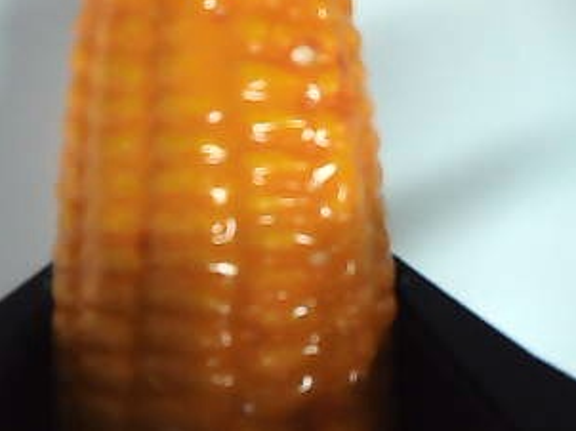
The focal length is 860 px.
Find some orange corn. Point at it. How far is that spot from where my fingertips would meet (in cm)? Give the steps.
Where the fingertips would meet: pixel (223, 283), depth ≈ 13.3 cm
Orange corn: pixel (224, 264), depth ≈ 9.2 cm
Forward = object depth - fingertip depth = 9.2 - 13.3 = -4.1 cm
Right of the fingertips ≈ 0.0 cm
Down from the fingertips ≈ -1.0 cm
Total distance = √(forward² + right² + down²) = √((-4.1)² + 0.0² + (-1.0)²) = 4.2 cm
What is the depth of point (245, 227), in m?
0.093
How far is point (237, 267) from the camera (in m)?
0.092
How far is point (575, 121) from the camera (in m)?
0.191
